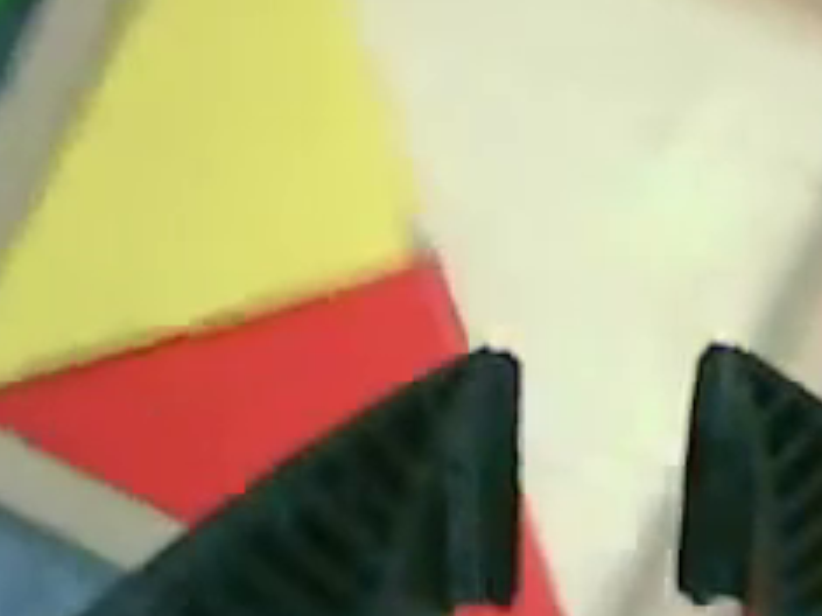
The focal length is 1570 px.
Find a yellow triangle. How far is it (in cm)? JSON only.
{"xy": [225, 180], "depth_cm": 21.5}
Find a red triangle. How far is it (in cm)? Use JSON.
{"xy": [180, 418], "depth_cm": 21.6}
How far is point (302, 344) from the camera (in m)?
0.215
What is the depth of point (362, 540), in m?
0.101
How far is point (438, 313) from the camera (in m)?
0.214
